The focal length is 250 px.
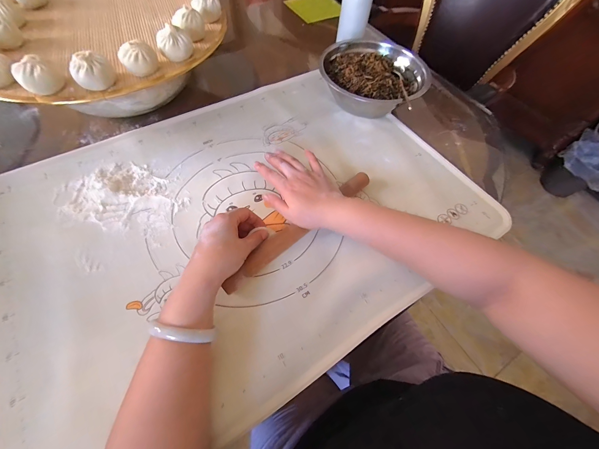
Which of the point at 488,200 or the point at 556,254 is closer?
the point at 488,200

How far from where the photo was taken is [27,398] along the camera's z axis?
0.872 feet

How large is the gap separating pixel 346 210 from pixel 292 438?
0.375m

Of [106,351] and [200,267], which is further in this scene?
[106,351]

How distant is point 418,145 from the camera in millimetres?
475

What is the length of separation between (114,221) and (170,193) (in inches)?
3.30

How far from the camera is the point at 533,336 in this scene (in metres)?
0.239

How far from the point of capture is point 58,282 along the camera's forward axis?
0.325 metres

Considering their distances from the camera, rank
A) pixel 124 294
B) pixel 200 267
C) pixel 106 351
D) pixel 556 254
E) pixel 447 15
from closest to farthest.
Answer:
pixel 200 267 → pixel 106 351 → pixel 124 294 → pixel 447 15 → pixel 556 254

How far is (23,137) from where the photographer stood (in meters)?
0.439

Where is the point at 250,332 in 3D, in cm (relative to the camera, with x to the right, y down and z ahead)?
(-5.9, 13.0, 30.3)

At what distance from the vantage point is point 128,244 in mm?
356

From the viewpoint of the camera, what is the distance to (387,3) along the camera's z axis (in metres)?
1.786

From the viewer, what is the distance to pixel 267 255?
13.62 inches

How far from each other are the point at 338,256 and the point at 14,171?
520mm

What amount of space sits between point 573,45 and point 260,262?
5.567 ft

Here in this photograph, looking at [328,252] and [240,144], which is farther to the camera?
[240,144]

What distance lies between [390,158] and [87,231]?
0.489 m

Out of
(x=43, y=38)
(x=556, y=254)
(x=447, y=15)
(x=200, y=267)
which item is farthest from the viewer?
(x=556, y=254)

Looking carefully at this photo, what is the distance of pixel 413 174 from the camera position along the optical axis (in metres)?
0.442

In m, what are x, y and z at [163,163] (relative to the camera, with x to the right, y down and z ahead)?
(-0.230, -0.104, 0.429)

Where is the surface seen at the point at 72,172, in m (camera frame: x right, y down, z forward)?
(-0.364, -0.083, 0.406)

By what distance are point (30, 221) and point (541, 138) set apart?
214.9cm
